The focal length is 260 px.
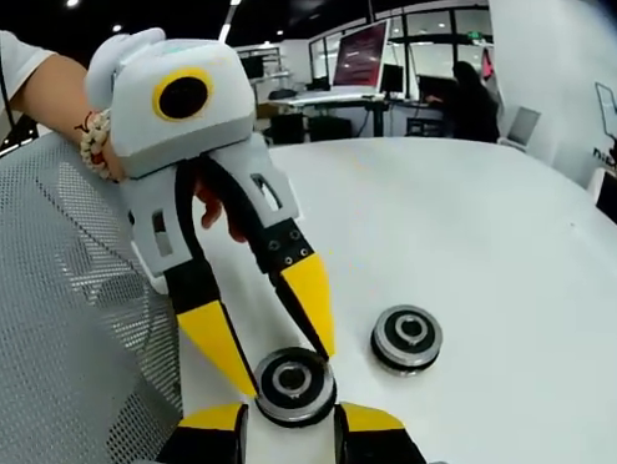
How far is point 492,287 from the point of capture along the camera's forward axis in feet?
0.614

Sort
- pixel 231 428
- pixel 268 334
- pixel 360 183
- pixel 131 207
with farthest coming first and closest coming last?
pixel 360 183 > pixel 268 334 > pixel 131 207 > pixel 231 428

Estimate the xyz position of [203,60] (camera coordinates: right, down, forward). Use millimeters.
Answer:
(-47, -84, 99)

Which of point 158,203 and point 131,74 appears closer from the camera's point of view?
point 131,74

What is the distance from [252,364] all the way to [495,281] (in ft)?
0.707

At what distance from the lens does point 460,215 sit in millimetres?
295

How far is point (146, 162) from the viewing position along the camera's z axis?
0.375 feet

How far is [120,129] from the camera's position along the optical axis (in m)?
0.095

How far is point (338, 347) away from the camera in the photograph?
0.151 m

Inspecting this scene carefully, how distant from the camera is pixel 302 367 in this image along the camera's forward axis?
0.398 ft

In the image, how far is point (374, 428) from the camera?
7.2 centimetres

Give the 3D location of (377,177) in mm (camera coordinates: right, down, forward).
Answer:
(105, -85, 393)

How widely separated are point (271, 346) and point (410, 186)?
12.12 inches

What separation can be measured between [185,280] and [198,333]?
2.6cm

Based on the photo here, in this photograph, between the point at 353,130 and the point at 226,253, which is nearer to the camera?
the point at 226,253

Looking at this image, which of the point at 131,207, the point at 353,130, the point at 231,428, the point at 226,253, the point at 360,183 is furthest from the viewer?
the point at 353,130

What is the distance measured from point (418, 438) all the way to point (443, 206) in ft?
0.931

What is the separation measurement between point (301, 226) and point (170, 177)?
16.5 cm

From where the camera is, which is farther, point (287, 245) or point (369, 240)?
point (369, 240)

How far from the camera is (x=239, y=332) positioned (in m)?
0.163

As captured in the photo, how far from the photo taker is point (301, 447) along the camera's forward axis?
0.098 meters

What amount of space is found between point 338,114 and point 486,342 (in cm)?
257.0

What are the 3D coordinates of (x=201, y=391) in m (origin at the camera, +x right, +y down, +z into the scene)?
(-0.063, 0.091, 0.124)
